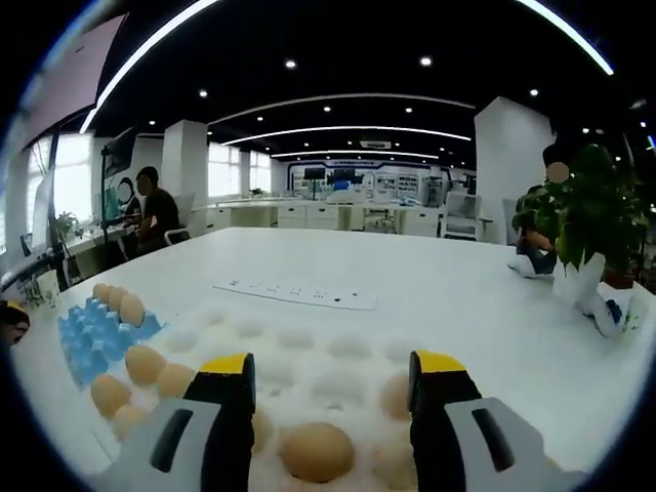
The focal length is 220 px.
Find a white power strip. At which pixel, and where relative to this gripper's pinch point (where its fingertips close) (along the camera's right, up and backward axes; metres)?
(296, 294), offset (-0.069, -0.011, -0.226)

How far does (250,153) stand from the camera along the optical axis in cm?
564.8

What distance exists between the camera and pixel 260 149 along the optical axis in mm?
5621

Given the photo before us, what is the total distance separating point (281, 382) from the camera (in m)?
0.144

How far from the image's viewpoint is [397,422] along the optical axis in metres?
0.106

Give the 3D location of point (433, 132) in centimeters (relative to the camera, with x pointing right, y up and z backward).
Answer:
(242.7, 291.4, -416.5)

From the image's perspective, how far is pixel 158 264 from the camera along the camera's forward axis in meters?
0.468

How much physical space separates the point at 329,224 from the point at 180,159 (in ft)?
10.430

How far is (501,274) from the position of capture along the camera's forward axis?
428 mm

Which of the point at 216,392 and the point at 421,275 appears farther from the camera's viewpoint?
the point at 421,275

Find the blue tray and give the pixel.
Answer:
(91, 343)

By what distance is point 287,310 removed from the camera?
1.002 feet

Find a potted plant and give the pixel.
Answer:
[584,219]

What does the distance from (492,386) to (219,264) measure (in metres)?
0.567

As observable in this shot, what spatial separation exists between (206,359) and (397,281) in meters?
0.351

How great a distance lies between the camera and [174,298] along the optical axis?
0.306m

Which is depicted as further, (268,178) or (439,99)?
(268,178)

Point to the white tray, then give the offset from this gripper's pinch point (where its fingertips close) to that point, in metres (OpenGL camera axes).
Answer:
(306,337), offset (-0.036, -0.029, -0.078)

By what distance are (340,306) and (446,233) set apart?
2393 millimetres

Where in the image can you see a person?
[154, 215]

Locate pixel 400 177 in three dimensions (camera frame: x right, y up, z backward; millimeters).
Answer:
(1928, 2153, -5594)
